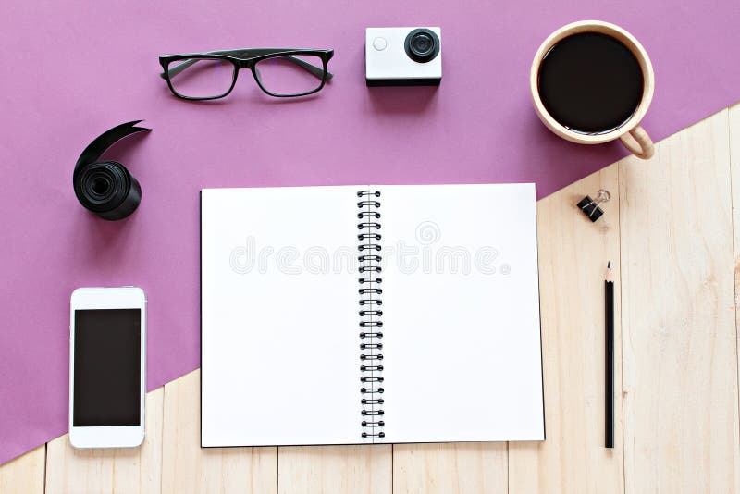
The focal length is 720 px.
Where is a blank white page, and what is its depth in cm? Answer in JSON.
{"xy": [280, 316], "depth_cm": 56.0}
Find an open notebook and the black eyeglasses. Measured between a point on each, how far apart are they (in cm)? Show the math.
Open notebook: at (370, 314), depth ≈ 55.9 cm
Black eyeglasses: at (261, 65), depth ≈ 57.0 cm
Gap in the image plane ≈ 21.6 cm
Depth gap = 57.0 - 55.9 = 1.1 cm
Straight-line distance = sqrt(gap in the image plane^2 + depth gap^2) = sqrt(21.6^2 + 1.1^2) = 21.6 cm
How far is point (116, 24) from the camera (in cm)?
57.0
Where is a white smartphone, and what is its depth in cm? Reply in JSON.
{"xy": [106, 366], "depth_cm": 55.5}
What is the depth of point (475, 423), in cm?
55.6
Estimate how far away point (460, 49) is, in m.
0.568
